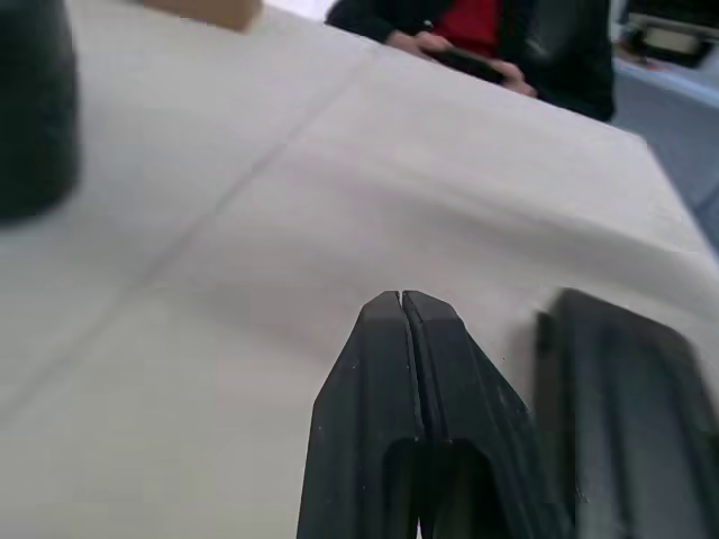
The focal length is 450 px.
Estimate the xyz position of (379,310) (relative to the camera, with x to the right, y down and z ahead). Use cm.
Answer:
(0.4, 0.7, 8.0)

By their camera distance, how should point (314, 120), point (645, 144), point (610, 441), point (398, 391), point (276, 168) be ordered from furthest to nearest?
point (645, 144) > point (314, 120) > point (276, 168) > point (610, 441) > point (398, 391)

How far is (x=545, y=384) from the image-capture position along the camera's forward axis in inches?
8.61

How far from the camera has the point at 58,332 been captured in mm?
184

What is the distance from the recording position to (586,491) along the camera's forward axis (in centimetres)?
17.1

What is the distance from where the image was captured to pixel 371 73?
525 mm

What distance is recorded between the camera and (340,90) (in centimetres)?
46.0

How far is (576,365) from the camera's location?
0.718 feet

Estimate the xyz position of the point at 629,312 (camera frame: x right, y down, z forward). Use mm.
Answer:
(160, 25, 261)

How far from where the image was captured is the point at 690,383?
23.0cm

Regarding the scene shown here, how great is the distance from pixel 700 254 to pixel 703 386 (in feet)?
0.739

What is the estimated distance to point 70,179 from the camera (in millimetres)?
241

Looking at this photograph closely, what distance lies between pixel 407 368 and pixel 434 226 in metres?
0.256

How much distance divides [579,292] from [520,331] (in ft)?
0.145

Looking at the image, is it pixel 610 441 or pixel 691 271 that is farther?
pixel 691 271

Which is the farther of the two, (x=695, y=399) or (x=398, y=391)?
(x=695, y=399)

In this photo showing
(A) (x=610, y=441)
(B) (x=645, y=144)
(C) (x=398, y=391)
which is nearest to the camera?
(C) (x=398, y=391)

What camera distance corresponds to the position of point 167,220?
251mm

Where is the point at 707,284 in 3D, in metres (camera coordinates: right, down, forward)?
(0.285, 0.011, 0.358)

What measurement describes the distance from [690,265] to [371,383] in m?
0.422

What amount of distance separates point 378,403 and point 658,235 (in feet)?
1.456

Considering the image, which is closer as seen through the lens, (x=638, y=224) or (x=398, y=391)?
(x=398, y=391)
